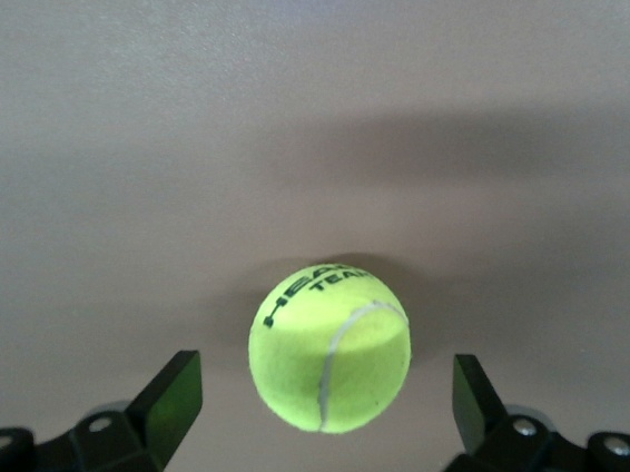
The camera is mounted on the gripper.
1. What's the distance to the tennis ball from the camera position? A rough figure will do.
6 in
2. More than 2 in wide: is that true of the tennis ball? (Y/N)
Y
